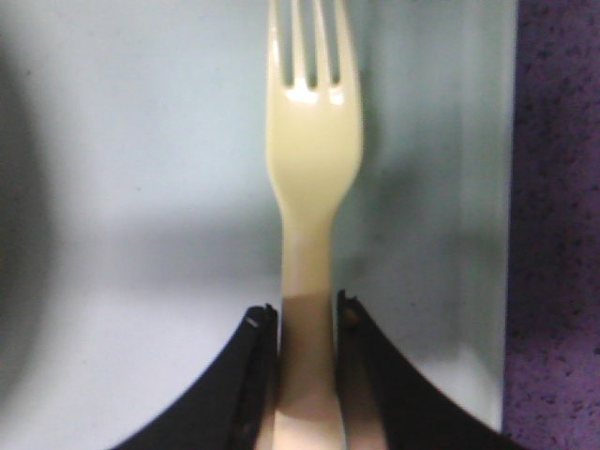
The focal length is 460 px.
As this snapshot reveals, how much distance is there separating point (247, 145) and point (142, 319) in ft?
0.21

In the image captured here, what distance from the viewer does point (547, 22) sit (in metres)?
0.12

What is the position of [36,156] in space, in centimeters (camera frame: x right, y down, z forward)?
(-7.7, -1.7, 13.8)

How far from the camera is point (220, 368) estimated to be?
8.4 centimetres

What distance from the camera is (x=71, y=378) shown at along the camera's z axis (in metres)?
0.15

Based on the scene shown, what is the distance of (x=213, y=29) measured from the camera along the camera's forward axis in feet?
0.42

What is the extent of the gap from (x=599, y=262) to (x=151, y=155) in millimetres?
136

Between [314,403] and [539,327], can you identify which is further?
[539,327]

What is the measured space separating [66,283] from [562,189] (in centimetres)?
15.2

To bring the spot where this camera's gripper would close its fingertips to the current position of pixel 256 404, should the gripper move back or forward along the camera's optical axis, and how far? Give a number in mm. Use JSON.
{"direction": "back", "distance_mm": 37}

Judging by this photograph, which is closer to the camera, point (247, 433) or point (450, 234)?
point (247, 433)

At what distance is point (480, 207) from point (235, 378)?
0.285ft

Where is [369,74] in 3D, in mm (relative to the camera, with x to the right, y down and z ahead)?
(20, -39, 129)

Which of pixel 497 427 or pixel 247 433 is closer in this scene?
pixel 247 433

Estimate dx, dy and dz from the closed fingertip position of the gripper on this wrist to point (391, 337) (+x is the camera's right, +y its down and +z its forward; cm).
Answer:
(2.6, 0.6, 2.7)

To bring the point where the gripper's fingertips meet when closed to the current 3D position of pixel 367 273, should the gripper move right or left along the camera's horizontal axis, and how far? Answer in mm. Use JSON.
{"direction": "right", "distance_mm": 18}

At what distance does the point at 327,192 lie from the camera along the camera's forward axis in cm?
11.3

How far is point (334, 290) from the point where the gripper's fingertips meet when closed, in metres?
0.03

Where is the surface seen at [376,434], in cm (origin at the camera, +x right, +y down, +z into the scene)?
(1.2, 3.2, 6.8)

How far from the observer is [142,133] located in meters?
0.14

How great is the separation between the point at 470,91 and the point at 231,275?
0.286ft

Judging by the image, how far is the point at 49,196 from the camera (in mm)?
140

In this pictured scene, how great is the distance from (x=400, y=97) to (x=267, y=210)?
0.05 metres

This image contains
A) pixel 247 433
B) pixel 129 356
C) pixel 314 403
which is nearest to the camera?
pixel 247 433

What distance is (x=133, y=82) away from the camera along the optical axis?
132 millimetres

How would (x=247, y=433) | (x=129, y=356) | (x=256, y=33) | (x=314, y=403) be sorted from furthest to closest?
(x=129, y=356) → (x=256, y=33) → (x=314, y=403) → (x=247, y=433)

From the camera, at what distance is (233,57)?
13.0 centimetres
